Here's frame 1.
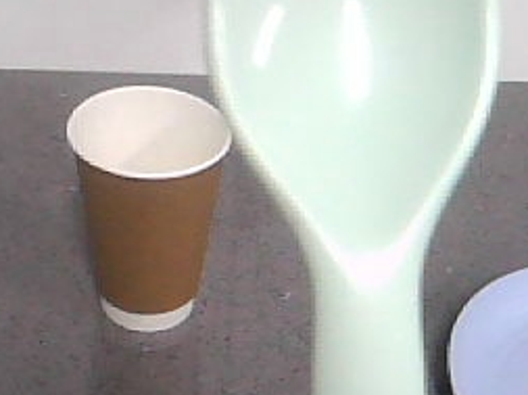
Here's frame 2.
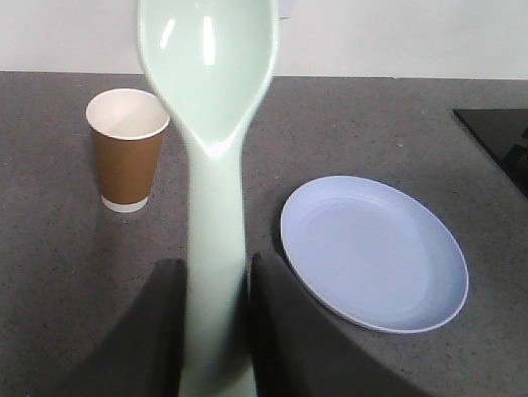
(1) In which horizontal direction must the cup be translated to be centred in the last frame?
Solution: Right
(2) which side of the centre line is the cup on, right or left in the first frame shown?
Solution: Left
